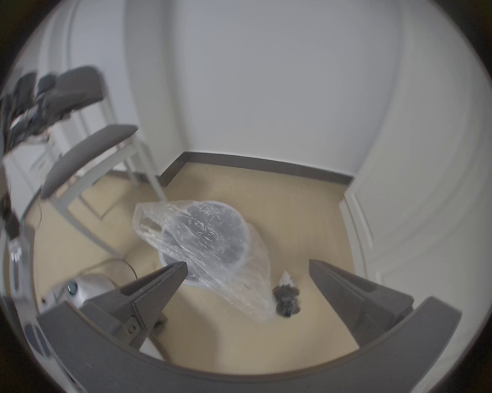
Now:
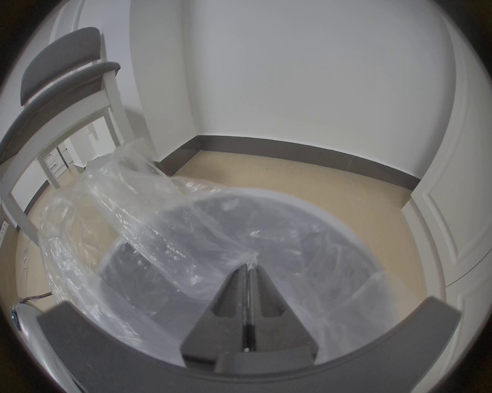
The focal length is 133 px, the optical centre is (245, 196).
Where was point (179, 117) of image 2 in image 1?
[171, 140]
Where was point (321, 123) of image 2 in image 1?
[273, 144]
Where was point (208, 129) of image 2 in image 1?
[192, 146]
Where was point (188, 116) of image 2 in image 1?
[177, 138]
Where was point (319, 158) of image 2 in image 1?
[274, 167]
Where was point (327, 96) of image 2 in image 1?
[277, 125]
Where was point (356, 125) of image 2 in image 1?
[300, 143]
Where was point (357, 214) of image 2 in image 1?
[294, 208]
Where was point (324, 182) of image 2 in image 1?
[275, 185]
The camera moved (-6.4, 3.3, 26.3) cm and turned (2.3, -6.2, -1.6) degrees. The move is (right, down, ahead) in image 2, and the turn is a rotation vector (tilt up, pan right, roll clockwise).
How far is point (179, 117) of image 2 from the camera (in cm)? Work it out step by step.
Match in image 1: (171, 140)
Lens distortion: too large to triangulate
Depth by eye ≈ 50.7 cm
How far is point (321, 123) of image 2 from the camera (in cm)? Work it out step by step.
Match in image 1: (273, 144)
Lens distortion: too large to triangulate
Depth by eye ≈ 47.0 cm
